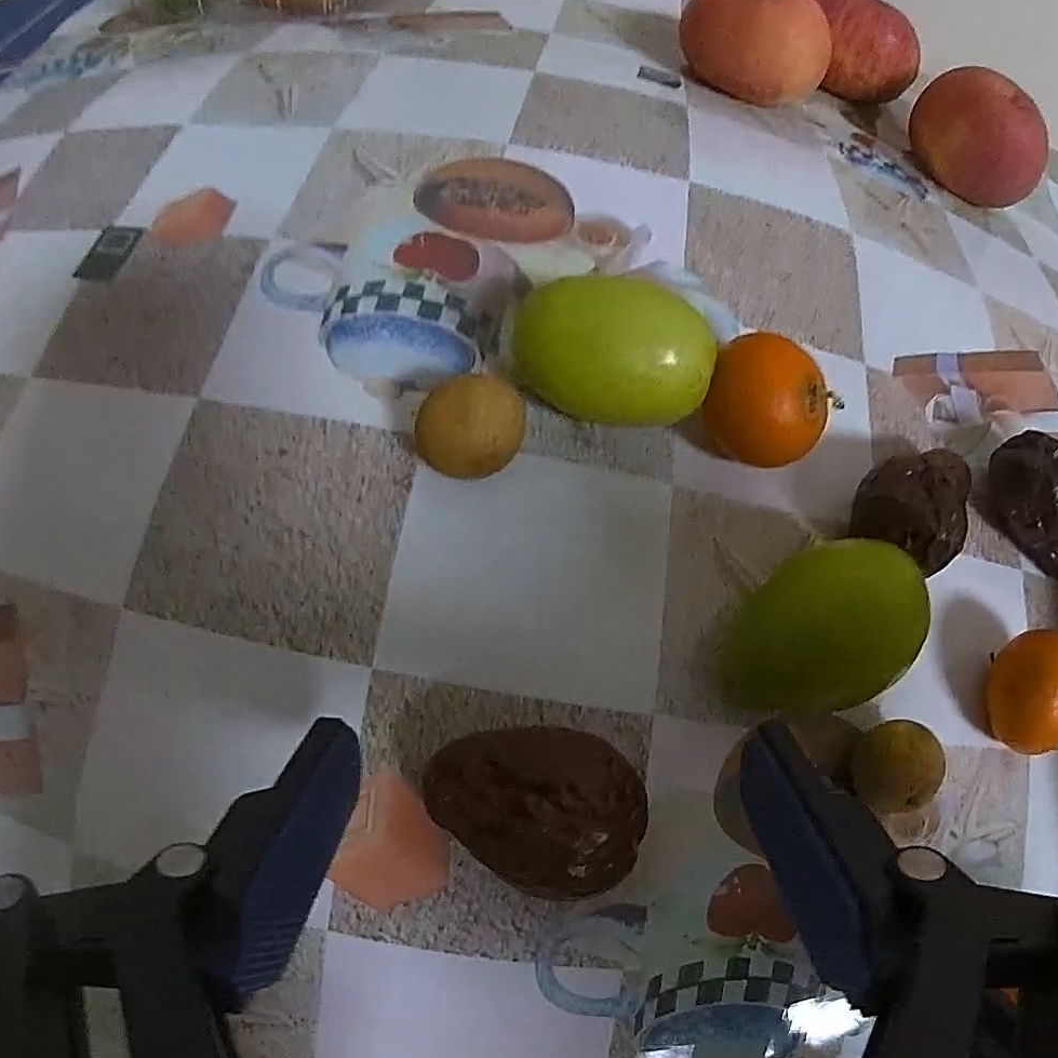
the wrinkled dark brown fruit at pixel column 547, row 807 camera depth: 11.3 centimetres.
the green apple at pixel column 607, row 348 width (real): 4.9 centimetres.
